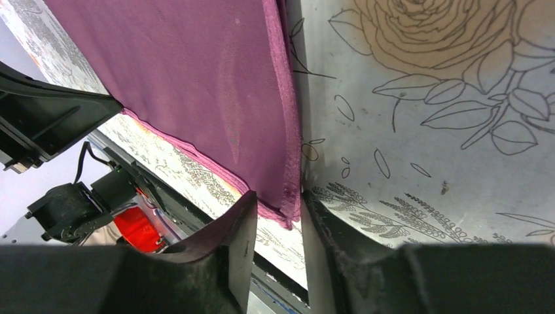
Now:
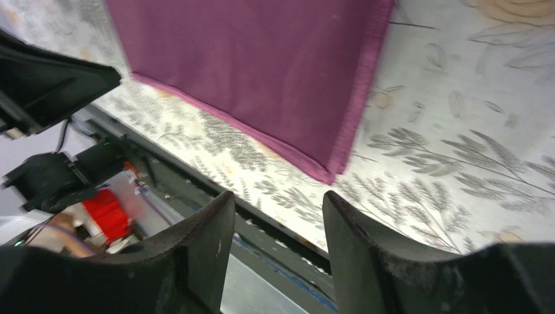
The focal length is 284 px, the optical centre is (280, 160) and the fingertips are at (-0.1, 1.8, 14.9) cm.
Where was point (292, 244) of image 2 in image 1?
[282, 279]
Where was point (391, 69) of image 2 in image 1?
[308, 121]
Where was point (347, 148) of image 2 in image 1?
[295, 196]
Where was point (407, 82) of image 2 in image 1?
[328, 136]
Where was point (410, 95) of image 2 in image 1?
[335, 149]
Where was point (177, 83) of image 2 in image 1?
[148, 119]
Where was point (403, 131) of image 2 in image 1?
[340, 186]
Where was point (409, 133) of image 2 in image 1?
[346, 189]
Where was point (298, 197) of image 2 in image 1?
[271, 238]
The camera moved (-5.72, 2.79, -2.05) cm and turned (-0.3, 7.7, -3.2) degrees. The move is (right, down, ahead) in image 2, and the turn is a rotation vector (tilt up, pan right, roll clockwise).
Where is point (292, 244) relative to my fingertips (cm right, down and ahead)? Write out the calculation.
Same point in image 1: (282, 279)
Lens distortion: small
Without the rotation = (282, 279) rotated by (0.3, -7.7, 3.2) degrees = (237, 277)
Shift in x = 237 − 292 = -55 px
Pixels from centre = 237 − 280 = -43 px
Depth = (focal length × move right − pixels from centre × move ahead) ÷ shift = (284 × (-5.72) − (-43) × (-2.05)) ÷ (-55) = (-1624.48 − 88.15) ÷ (-55) = -1712.63 ÷ (-55) = 31.1 cm
Right of the camera = (x − centre x) × depth ÷ focal length = (292 − 280) × 31.1 ÷ 284 = 1.3 cm
Down from the camera = (y − centre y) × depth ÷ focal length = (244 − 160) × 31.1 ÷ 284 = 9.2 cm
From the fingertips = (right, down, depth) − fingertips = (1.3, 9.2, 31.1) − (-0.1, 1.8, 14.9) = (1.4, 7.4, 16.2) cm
Between the fingers? no
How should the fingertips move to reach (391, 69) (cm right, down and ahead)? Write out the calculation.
Same point in image 1: (308, 121)
Lens distortion: small
Without the rotation = (308, 121) rotated by (0.3, -7.7, 3.2) degrees = (272, 120)
Shift in x = 272 − 391 = -119 px
Pixels from centre = 272 − 280 = -8 px
Depth = (focal length × move right − pixels from centre × move ahead) ÷ shift = (284 × (-5.72) − (-8) × (-2.05)) ÷ (-119) = (-1624.48 − 16.4) ÷ (-119) = -1640.88 ÷ (-119) = 13.8 cm
Right of the camera = (x − centre x) × depth ÷ focal length = (391 − 280) × 13.8 ÷ 284 = 5.4 cm
Down from the camera = (y − centre y) × depth ÷ focal length = (69 − 160) × 13.8 ÷ 284 = -4.4 cm
From the fingertips = (right, down, depth) − fingertips = (5.4, -4.4, 13.8) − (-0.1, 1.8, 14.9) = (5.5, -6.2, -1.1) cm
Between the fingers? no
